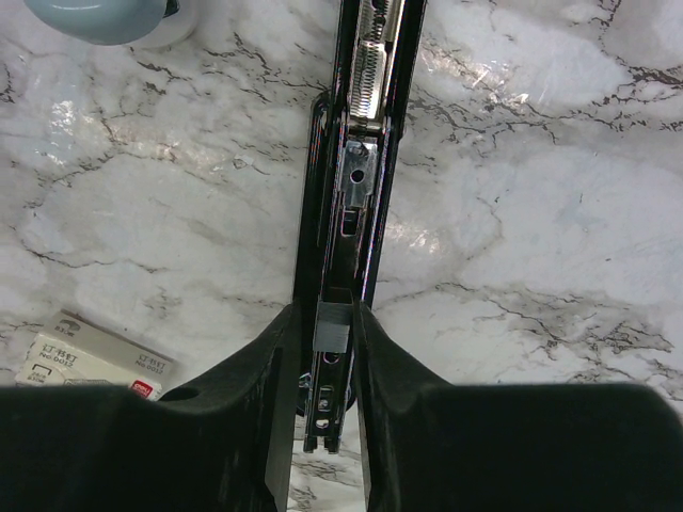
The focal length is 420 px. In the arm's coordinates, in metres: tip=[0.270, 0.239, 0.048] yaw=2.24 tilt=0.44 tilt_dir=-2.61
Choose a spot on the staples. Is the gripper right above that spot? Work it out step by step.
Staples: at (332, 328)
Going straight down, the gripper lands at: (327, 308)
Gap right in the picture ~ 0.002 m
Gap up in the picture ~ -0.008 m
Picture right, in the arm's axes = (cos(yaw), sin(yaw)) = (cos(2.24), sin(2.24)) = (-0.620, 0.784)
Picture up, in the arm's axes = (-sin(yaw), cos(yaw)) = (-0.784, -0.620)
Move = gap right * picture right + gap up * picture up = 0.002 * (-0.620, 0.784) + (-0.008) * (-0.784, -0.620) = (0.005, 0.007) m
New position = tip + move = (0.270, 0.239) + (0.005, 0.007) = (0.275, 0.246) m
Distance to move = sqrt(0.005**2 + 0.007**2) = 0.009 m
Lined up (within 0.02 m)? 0.009 < 0.02, so yes
